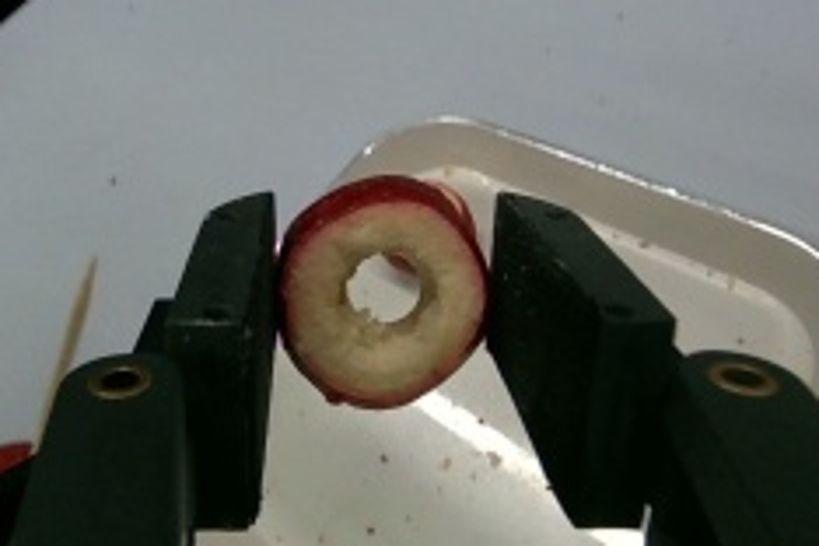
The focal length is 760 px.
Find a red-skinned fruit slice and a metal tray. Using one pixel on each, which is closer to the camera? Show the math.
Red-skinned fruit slice: pixel (369, 362), depth ≈ 8.2 cm
Metal tray: pixel (411, 530), depth ≈ 19.0 cm
Comparison: 8.2 < 19.0
Answer: red-skinned fruit slice
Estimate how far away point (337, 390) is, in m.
0.08
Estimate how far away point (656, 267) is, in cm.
20.7
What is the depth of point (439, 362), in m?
0.08
